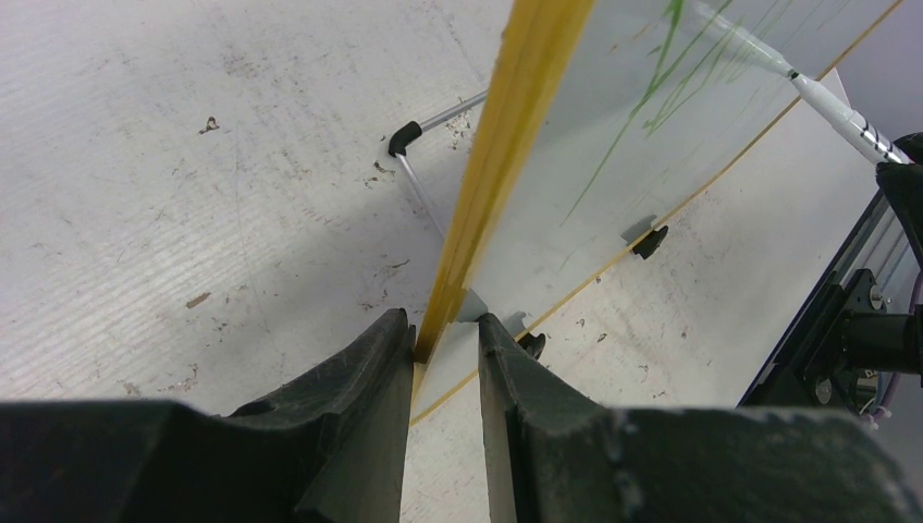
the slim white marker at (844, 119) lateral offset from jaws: right by 0.17m
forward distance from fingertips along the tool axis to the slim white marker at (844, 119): 0.10m
